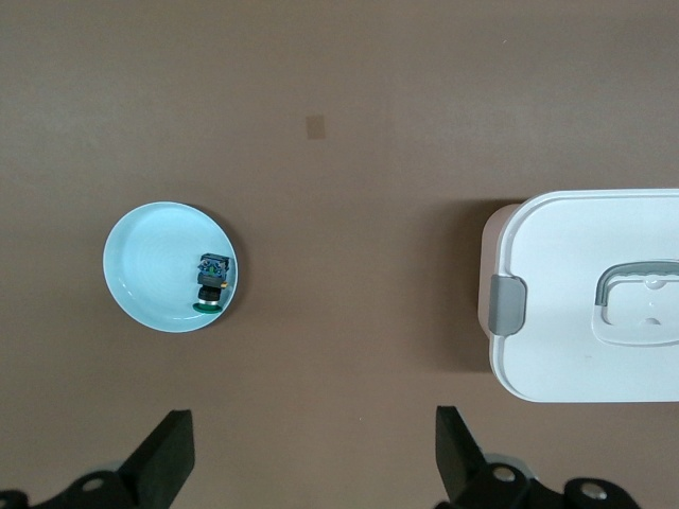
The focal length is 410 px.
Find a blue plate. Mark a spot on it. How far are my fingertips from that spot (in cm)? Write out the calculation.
Where the fingertips would meet: at (317, 414), depth ≈ 16.4 cm
Blue plate: at (154, 248), depth ≈ 57.4 cm
Forward = object depth - fingertip depth = 57.4 - 16.4 = 41.0 cm
Right of the fingertips ≈ -25.4 cm
Down from the fingertips ≈ -7.7 cm
Total distance = √(forward² + right² + down²) = √(41.0² + (-25.4)² + (-7.7)²) = 48.8 cm
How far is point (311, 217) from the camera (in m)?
0.57
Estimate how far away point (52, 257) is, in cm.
57.9
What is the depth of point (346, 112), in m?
0.54
